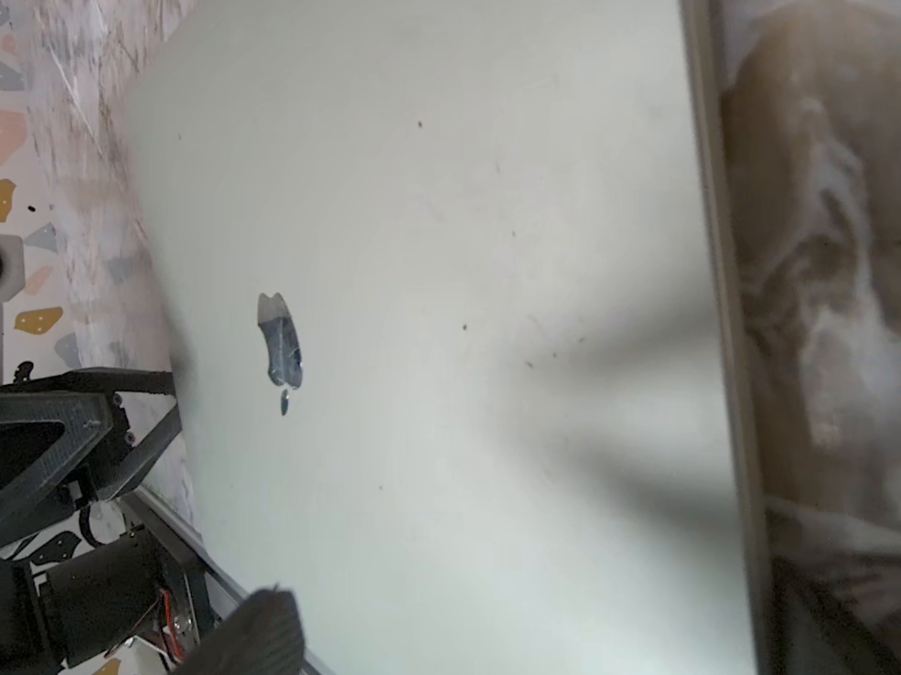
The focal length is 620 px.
<question>Move the end effector until it points at the laptop — how far in each direction, sideways and vertical (cm)?</question>
<answer>left: 3; up: 5</answer>
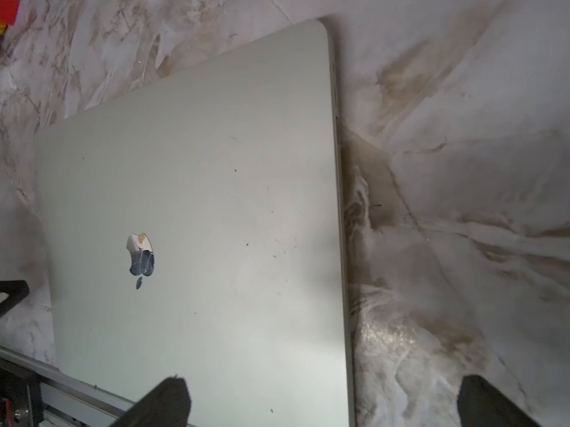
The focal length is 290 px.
<question>Move the end effector until it points at the laptop — how far in each direction, sideways and vertical (cm)?</question>
<answer>left: 9; up: 2</answer>
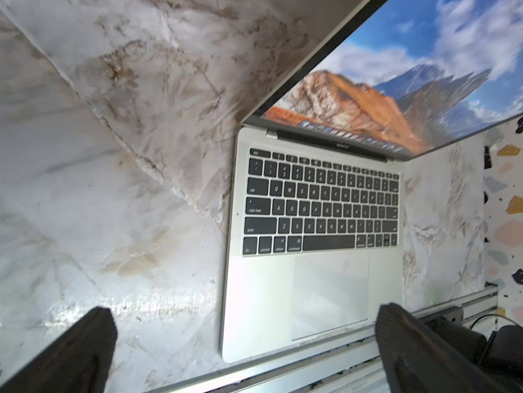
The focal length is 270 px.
<question>Move the end effector until it points at the laptop lid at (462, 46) — how far in each direction, sideways and vertical (cm)?</question>
<answer>right: 16; up: 7</answer>
